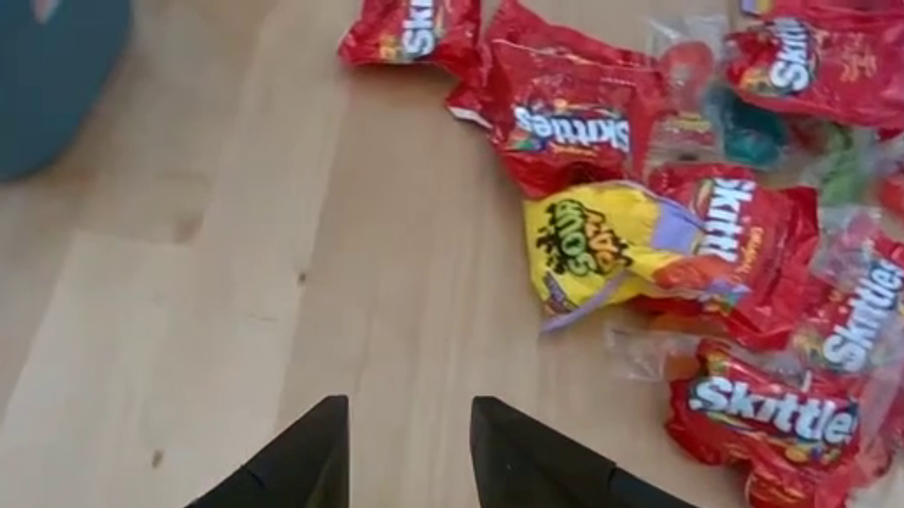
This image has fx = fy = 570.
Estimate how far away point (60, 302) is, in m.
0.212
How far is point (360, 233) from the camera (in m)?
0.231
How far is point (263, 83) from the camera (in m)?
0.258
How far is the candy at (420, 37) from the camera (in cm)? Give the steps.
Real size ≈ 6.0 cm
Edges: (344, 37), (475, 37)
Apparent size = 475 - 344 = 131 px
Distance = focal length * real size / apparent size = 570 * 6.0 / 131 = 26.1 cm
